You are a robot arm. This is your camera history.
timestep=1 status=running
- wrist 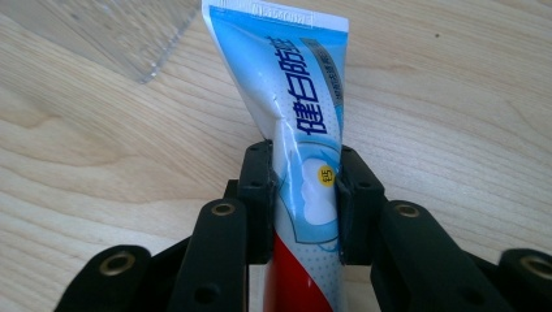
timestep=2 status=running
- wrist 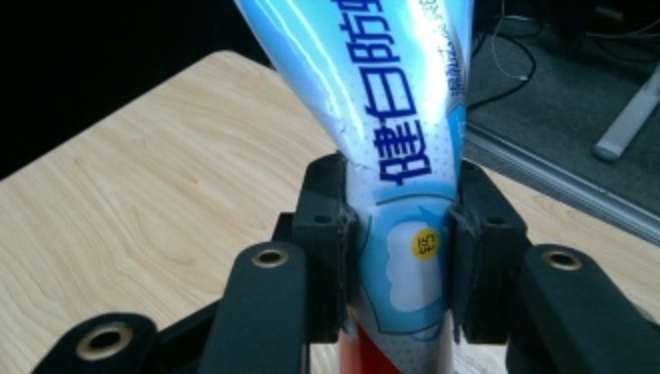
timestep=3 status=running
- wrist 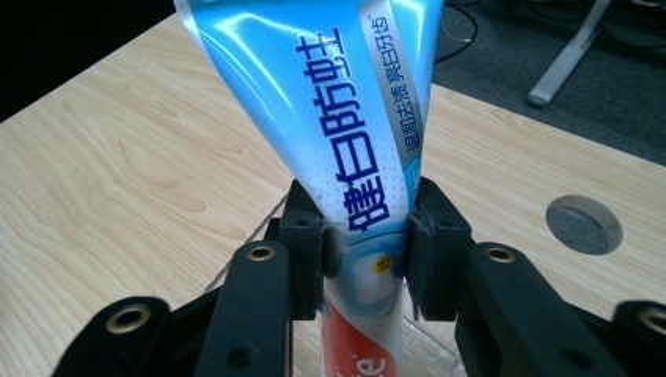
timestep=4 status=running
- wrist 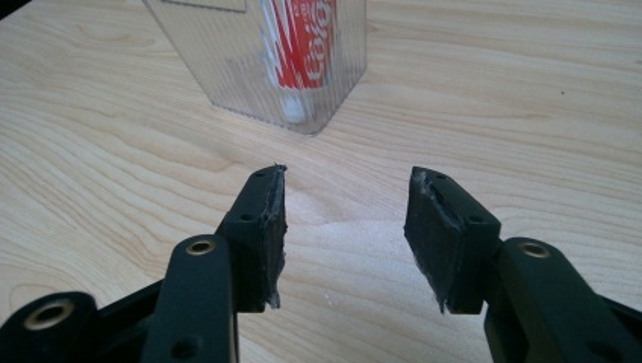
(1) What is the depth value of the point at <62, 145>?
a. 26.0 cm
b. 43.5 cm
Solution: a.
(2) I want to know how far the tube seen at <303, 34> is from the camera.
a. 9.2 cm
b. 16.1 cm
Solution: b.
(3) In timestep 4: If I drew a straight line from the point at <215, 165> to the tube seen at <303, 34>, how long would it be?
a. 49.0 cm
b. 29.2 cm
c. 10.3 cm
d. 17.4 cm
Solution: c.
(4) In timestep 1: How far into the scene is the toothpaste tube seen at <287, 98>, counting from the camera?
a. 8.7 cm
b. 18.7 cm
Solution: a.
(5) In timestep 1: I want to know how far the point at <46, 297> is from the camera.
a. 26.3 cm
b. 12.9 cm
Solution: b.
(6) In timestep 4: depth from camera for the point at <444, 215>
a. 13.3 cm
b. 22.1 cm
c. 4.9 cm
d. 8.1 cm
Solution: d.
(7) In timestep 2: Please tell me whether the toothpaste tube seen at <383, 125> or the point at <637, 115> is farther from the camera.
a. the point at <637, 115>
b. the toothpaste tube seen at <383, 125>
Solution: a.
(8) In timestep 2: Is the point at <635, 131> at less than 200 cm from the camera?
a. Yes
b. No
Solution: a.
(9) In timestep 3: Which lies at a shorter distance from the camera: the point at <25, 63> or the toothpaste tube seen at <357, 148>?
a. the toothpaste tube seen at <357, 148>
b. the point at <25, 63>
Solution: a.
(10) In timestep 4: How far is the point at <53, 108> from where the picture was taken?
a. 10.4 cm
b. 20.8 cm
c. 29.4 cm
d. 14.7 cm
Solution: c.
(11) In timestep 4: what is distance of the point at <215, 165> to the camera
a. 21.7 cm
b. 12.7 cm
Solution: a.
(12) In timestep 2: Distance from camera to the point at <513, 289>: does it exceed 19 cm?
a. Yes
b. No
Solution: b.
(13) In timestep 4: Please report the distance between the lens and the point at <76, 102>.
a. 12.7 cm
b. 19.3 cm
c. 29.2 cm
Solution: c.
